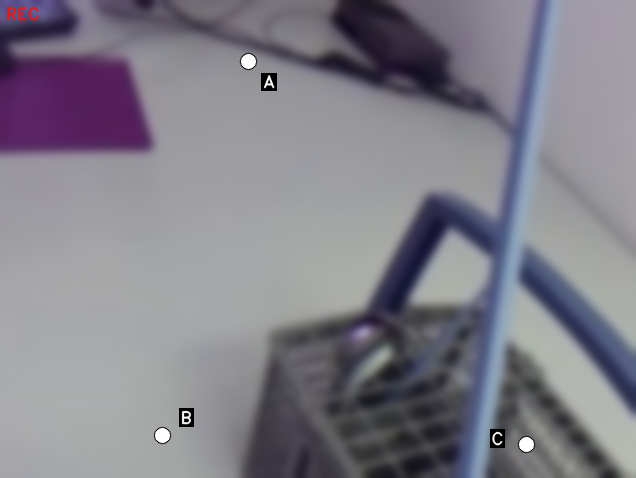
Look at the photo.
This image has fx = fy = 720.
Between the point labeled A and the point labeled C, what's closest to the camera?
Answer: the point labeled C
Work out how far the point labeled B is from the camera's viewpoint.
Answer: 44.9 centimeters
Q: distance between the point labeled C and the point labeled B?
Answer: 23.4 centimeters
